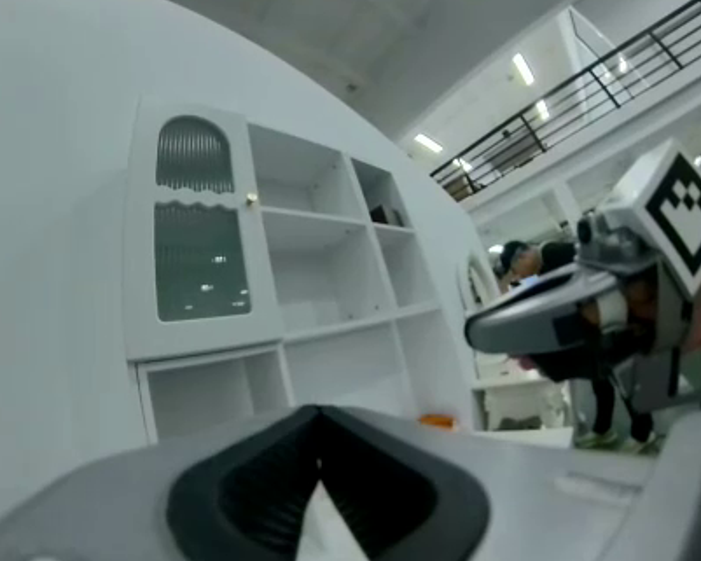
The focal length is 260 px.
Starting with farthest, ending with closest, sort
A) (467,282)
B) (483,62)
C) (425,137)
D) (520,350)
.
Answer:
1. (425,137)
2. (483,62)
3. (467,282)
4. (520,350)

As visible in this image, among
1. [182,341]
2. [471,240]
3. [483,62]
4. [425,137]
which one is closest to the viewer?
[182,341]

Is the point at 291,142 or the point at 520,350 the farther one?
the point at 291,142

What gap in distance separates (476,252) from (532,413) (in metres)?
1.528

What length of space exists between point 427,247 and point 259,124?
4.542ft

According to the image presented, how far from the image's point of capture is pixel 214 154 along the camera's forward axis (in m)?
0.613

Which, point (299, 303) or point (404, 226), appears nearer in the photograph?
point (299, 303)

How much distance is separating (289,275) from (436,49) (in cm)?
578.2

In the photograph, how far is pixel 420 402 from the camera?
3.936 feet

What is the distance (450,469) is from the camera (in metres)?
0.062

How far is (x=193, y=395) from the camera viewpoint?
600 mm

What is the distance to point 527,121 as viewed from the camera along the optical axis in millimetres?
3946

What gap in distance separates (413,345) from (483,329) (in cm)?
110.9

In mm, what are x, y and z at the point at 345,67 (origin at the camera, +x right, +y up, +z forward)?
(38, 4164, 4365)

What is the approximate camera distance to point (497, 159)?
15.360 ft

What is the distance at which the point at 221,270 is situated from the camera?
0.533 meters

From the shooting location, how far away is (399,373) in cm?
121.0

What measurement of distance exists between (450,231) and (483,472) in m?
2.411

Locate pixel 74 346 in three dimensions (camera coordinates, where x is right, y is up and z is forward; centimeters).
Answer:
(-68.7, -17.4, 44.0)

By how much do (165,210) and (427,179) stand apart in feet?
7.800

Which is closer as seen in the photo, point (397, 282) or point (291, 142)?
point (291, 142)

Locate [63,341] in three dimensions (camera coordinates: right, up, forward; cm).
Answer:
(-71.1, -16.1, 42.4)

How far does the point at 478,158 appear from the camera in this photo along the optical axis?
15.689 ft
